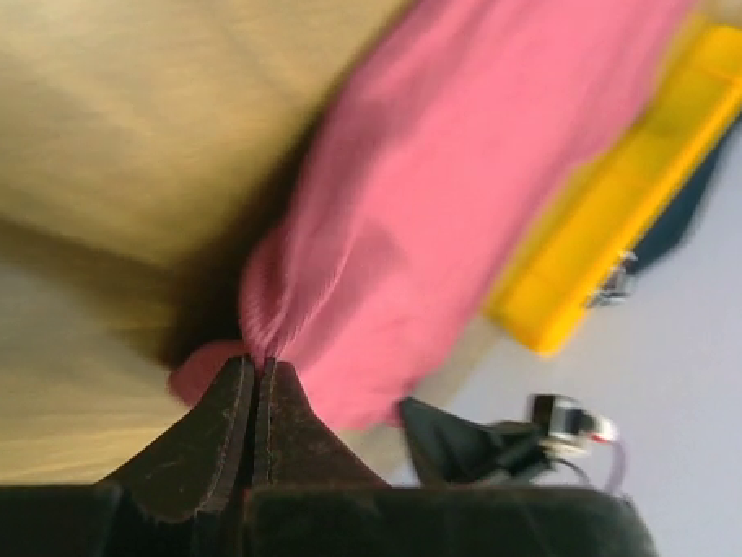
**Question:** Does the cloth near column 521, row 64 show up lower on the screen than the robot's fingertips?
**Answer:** No.

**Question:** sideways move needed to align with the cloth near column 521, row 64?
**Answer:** Right by 10.2 cm.

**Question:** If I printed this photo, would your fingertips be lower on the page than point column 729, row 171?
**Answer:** Yes.

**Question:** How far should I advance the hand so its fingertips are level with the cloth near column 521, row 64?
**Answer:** ~15.4 cm.

